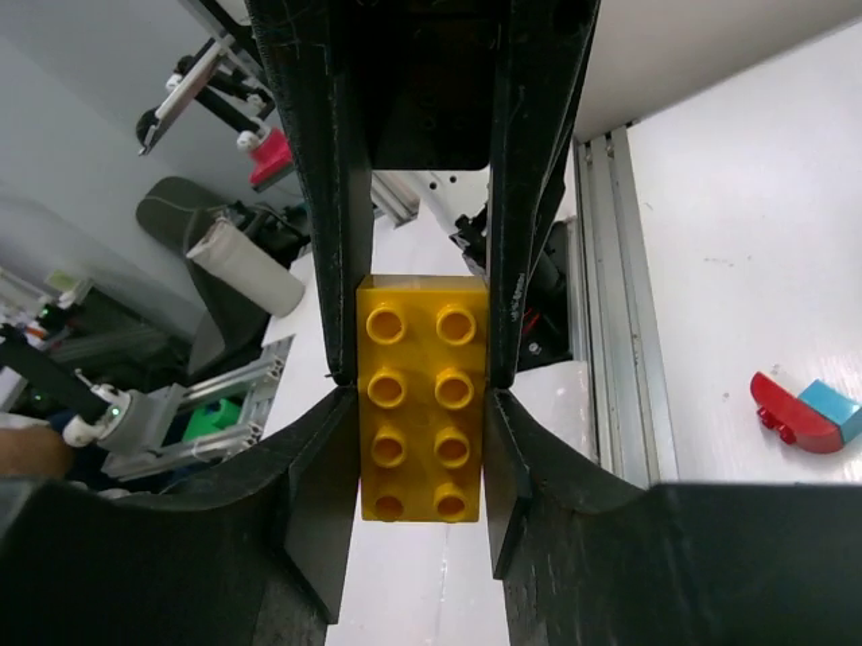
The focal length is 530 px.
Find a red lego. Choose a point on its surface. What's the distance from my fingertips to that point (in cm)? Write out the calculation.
Where the fingertips would meet: pixel (422, 387), depth ≈ 14.9 cm
Red lego: pixel (783, 413), depth ≈ 35.9 cm
Ahead = object depth - fingertip depth = 35.9 - 14.9 = 21.0 cm
Right of the fingertips ≈ 23.9 cm
Down from the fingertips ≈ 4.6 cm
Total distance = √(ahead² + right² + down²) = √(21.0² + 23.9² + 4.6²) = 32.1 cm
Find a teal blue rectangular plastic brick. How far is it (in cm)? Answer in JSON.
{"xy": [837, 407], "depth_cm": 34.3}
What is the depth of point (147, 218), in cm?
257.4
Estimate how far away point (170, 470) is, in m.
0.891
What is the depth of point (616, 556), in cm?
4.3
